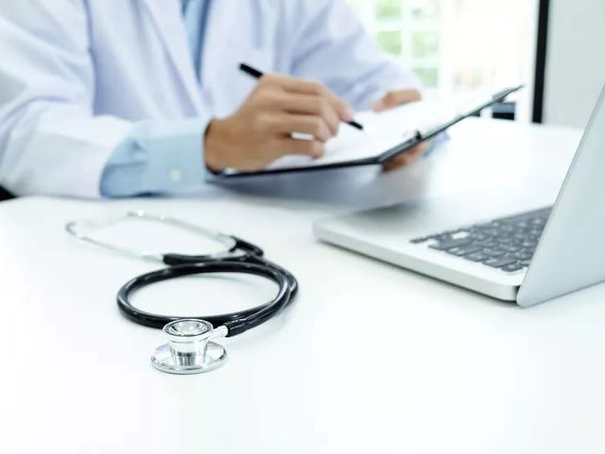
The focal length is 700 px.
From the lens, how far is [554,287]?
432 mm

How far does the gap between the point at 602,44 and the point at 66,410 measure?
2.28m

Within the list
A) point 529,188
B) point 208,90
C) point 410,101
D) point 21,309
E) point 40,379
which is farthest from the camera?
point 208,90

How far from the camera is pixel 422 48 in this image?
2975 millimetres

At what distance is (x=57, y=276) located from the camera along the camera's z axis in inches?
20.0

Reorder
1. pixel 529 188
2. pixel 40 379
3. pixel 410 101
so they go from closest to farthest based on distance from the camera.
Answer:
pixel 40 379 → pixel 529 188 → pixel 410 101

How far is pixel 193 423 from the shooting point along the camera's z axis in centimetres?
31

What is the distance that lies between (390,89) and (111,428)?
90 centimetres

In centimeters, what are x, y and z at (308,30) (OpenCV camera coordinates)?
(1, -34, 120)

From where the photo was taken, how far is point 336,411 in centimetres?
32

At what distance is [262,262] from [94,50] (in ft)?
1.99

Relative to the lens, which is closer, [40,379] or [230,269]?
[40,379]

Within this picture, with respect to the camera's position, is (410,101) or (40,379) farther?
(410,101)

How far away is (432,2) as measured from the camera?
113 inches

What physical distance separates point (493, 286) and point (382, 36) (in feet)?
9.07

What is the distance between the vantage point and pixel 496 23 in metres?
2.63

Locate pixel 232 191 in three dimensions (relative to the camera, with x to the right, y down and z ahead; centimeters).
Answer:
(-8, -4, 79)

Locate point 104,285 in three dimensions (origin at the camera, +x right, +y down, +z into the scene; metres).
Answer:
(-0.14, 0.04, 0.49)

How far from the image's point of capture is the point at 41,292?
1.57 feet

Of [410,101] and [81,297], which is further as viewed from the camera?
[410,101]

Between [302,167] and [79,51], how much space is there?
386 millimetres

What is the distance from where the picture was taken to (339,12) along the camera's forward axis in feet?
3.89
